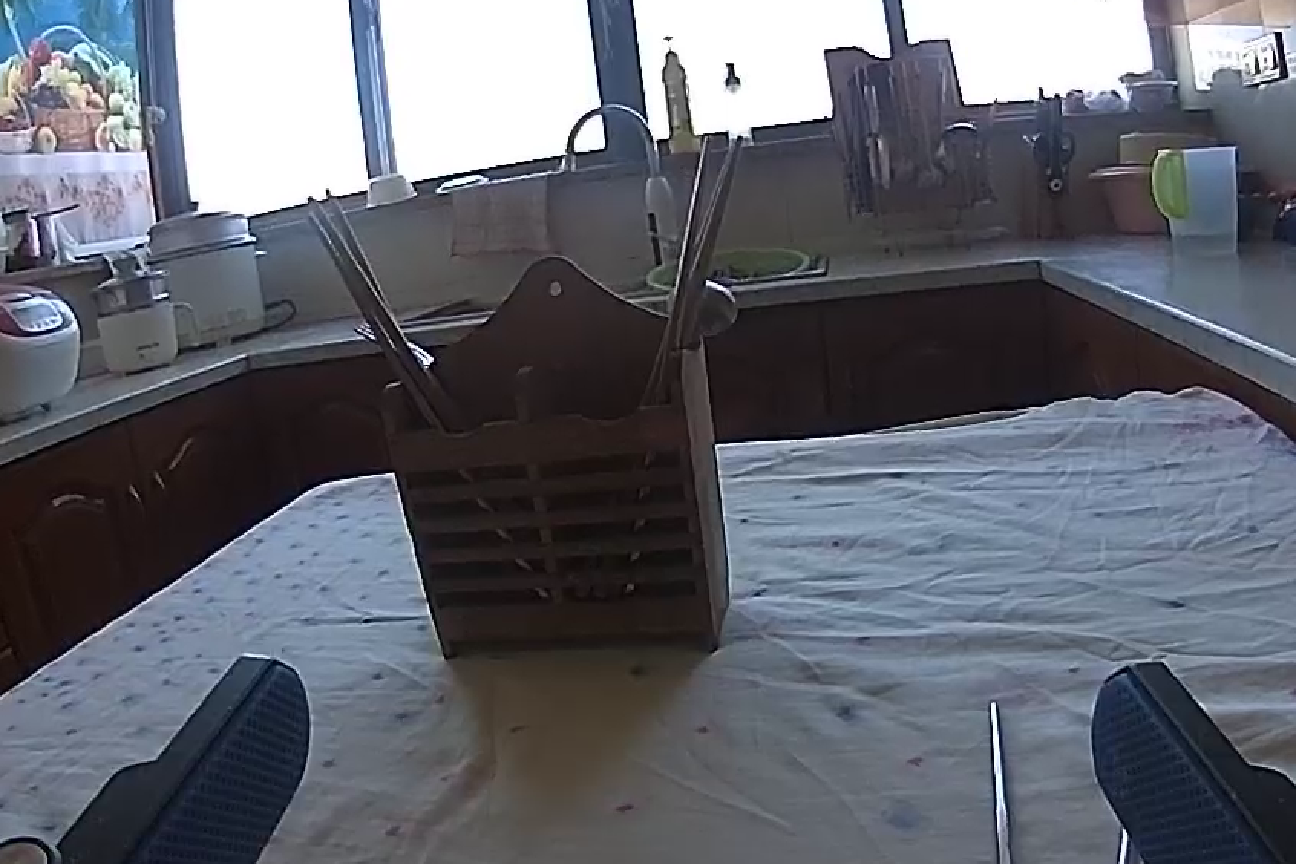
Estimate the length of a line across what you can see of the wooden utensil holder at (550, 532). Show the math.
Physical span ≈ 15.2 cm
Edge pixels: (410, 534), (720, 494)
Span in pixels = √((720 - 410)² + (534 - 494)²) = 313 px
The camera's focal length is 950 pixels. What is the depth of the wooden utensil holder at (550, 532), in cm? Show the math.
Depth = focal length · physical span / span in pixels = 950 · 15.2 / 313 = 46.1 cm
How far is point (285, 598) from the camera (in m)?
0.549
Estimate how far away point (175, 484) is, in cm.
142.5
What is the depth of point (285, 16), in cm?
228.8
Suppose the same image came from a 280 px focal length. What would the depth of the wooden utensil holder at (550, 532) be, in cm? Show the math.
Depth = focal length · physical span / span in pixels = 280 · 15.2 / 313 = 13.6 cm
